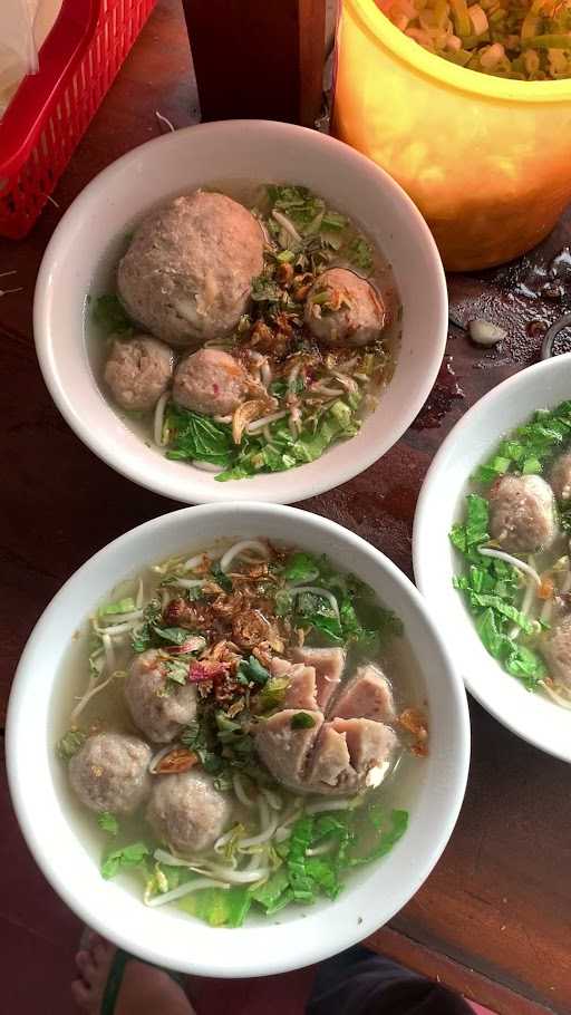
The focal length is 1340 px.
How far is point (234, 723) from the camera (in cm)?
53.5
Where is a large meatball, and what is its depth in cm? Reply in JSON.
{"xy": [192, 268], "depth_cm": 55.1}
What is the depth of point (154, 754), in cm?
54.2
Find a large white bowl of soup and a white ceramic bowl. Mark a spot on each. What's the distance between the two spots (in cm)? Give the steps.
Large white bowl of soup: pixel (238, 741), depth ≈ 53.7 cm
White ceramic bowl: pixel (294, 921), depth ≈ 52.2 cm
Difference across the image ≈ 7.1 cm
Depth difference = 53.7 - 52.2 = 1.5 cm
Distance = sqrt(difference across the image^2 + depth difference^2) = sqrt(7.1^2 + 1.5^2) = 7.3 cm
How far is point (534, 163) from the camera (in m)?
0.55
